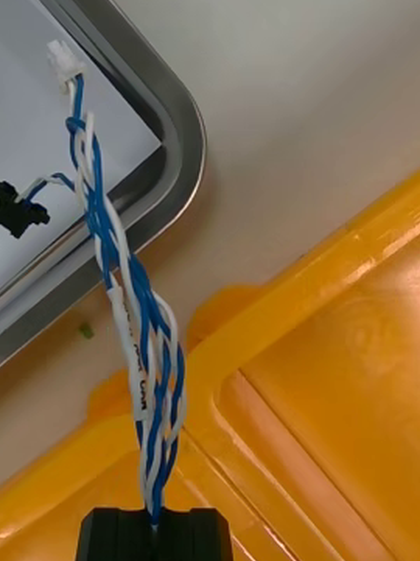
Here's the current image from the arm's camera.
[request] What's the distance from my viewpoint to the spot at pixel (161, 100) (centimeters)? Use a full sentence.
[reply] The depth of the spot at pixel (161, 100) is 23.5 centimetres.
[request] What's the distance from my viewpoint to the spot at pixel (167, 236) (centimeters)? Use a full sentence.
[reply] The depth of the spot at pixel (167, 236) is 28.3 centimetres.
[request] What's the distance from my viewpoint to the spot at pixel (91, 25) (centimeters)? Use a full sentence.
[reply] The depth of the spot at pixel (91, 25) is 23.0 centimetres.
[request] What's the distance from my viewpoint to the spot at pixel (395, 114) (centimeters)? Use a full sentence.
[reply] The depth of the spot at pixel (395, 114) is 27.5 centimetres.
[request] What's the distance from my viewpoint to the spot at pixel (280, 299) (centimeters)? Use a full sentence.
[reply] The depth of the spot at pixel (280, 299) is 22.3 centimetres.
